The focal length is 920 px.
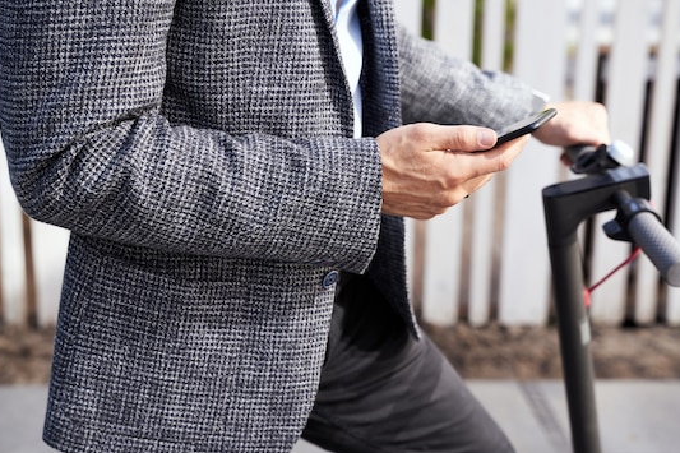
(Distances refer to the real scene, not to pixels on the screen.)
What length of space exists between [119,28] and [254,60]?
0.19 m

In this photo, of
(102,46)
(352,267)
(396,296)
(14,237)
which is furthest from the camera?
(14,237)

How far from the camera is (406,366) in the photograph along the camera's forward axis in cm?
159

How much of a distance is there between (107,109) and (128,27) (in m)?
0.10

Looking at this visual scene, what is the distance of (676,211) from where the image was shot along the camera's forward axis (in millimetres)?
3530

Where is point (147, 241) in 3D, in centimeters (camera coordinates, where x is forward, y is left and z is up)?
(114, 24, -2)

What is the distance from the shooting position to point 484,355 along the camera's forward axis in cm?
338

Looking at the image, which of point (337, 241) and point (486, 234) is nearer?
point (337, 241)

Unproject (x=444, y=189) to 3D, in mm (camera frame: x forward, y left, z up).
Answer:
(1203, -136, 48)

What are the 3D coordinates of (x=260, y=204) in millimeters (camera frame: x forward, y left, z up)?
(1127, 96, 26)

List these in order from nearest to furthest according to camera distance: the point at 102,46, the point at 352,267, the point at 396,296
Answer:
the point at 102,46, the point at 352,267, the point at 396,296

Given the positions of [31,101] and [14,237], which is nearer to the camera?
[31,101]

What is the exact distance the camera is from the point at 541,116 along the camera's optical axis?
1244 millimetres

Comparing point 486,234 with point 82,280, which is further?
point 486,234

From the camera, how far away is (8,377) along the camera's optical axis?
3.18 meters

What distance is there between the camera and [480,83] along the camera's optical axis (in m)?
1.69

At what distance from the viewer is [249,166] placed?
1123 mm

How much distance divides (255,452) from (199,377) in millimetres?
140

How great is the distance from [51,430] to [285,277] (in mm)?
378

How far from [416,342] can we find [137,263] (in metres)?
0.59

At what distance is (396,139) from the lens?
3.90 feet

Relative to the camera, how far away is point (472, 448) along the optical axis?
1597mm

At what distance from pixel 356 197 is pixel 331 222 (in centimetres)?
5
